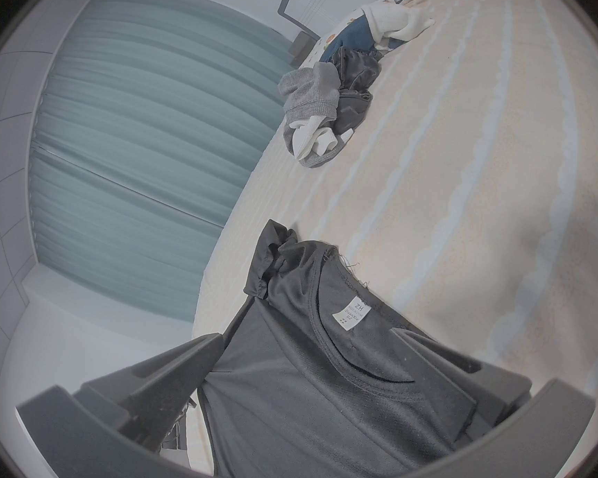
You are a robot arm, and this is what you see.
> So is pixel (x=279, y=100) further from the camera than 97 centimeters, would you say? Yes or no?
yes
> dist pixel (x=378, y=114) to pixel (x=401, y=313)? Use centimeters.
28.2
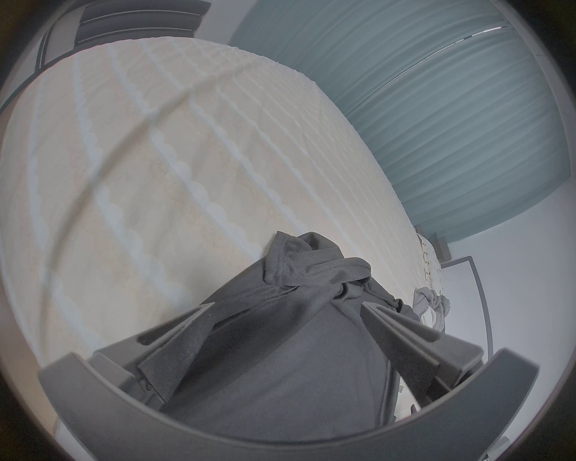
> So is pixel (x=273, y=143) further from the camera than 10 centimeters, would you say? Yes or no?
yes
> dist pixel (x=369, y=209) to pixel (x=287, y=114)? Use centimeters.
34.1
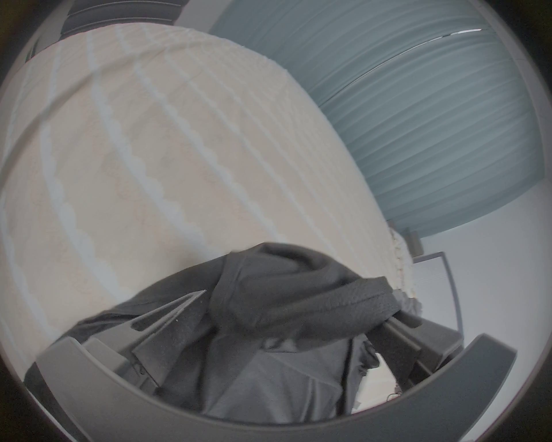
> So is pixel (x=218, y=156) further from the camera than 8 centimeters, would you say? Yes or no?
yes
> dist pixel (x=357, y=151) to pixel (x=272, y=179)? Use centimeters.
131.0
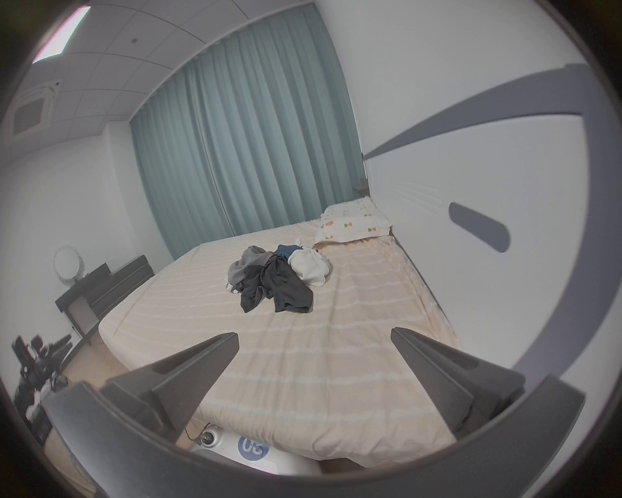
> So is pixel (x=412, y=271) further from the camera than 40 centimeters, would you say? Yes or no?
yes
> dist pixel (x=284, y=198) to pixel (x=357, y=151)? Use centimeters.
90.9
